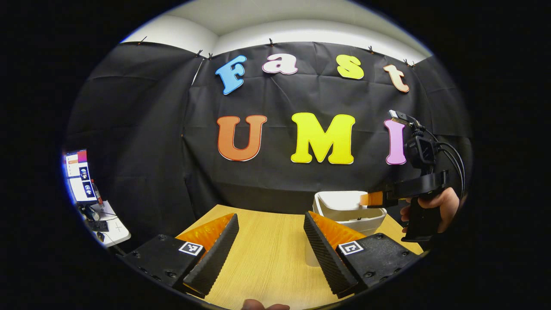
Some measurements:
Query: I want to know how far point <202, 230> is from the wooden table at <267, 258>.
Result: About 54.1 centimetres, straight-line.
